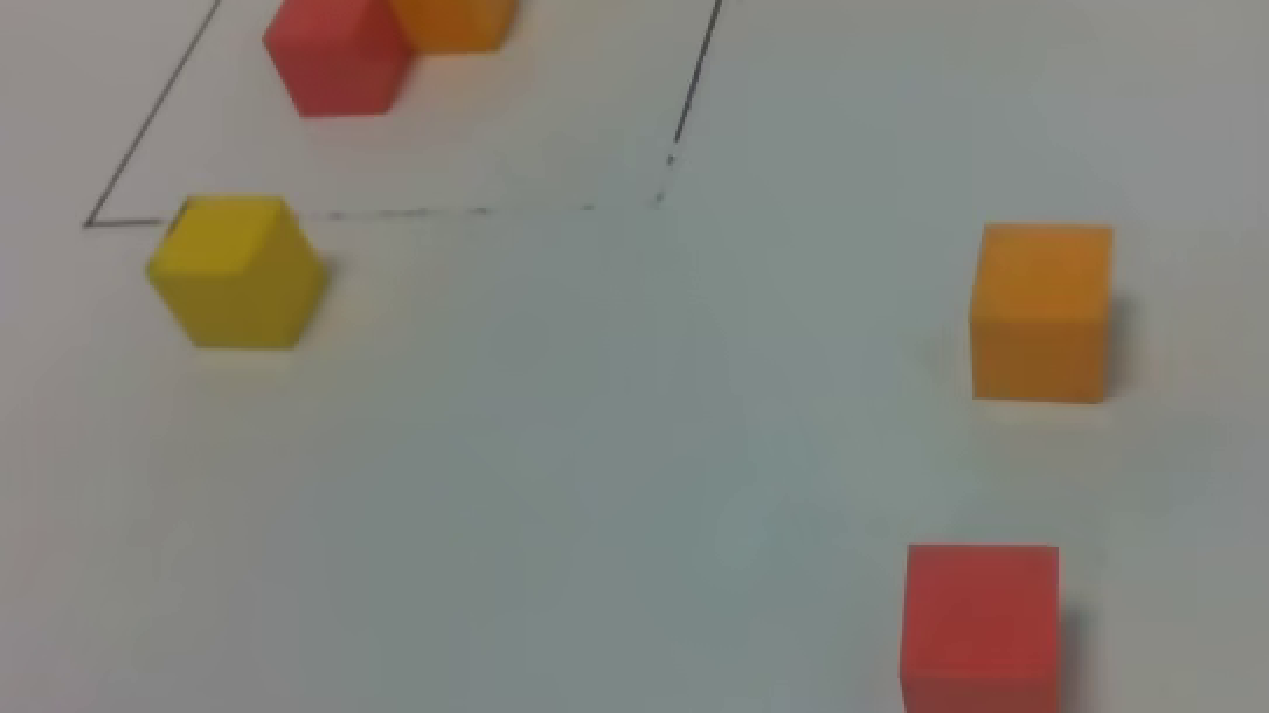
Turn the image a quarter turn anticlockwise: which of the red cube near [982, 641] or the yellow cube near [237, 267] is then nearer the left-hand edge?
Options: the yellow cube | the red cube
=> the yellow cube
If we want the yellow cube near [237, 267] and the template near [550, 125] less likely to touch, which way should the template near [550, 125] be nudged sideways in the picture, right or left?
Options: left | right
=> right
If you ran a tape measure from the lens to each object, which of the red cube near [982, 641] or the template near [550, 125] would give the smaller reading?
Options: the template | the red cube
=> the red cube
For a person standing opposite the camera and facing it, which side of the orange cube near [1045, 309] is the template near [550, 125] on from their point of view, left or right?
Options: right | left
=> right
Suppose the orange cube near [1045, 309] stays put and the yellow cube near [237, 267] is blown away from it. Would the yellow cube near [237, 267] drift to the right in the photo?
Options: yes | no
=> no
